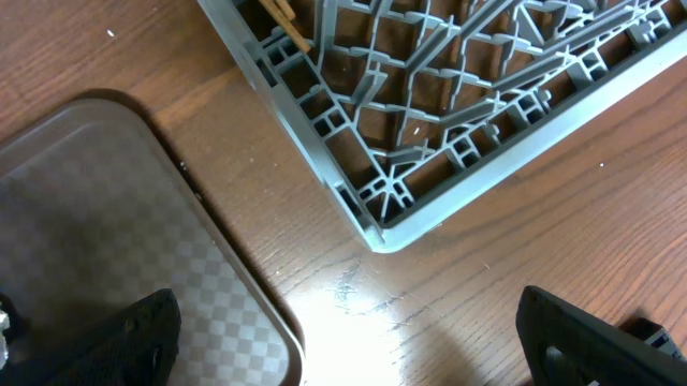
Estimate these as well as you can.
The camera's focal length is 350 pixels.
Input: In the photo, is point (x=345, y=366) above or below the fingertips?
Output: below
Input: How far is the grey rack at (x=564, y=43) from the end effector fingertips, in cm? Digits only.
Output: 30.8
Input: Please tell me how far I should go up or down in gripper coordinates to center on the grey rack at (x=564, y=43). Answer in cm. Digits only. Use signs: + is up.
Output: 6.4
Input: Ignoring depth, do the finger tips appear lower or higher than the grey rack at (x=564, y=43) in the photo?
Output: lower
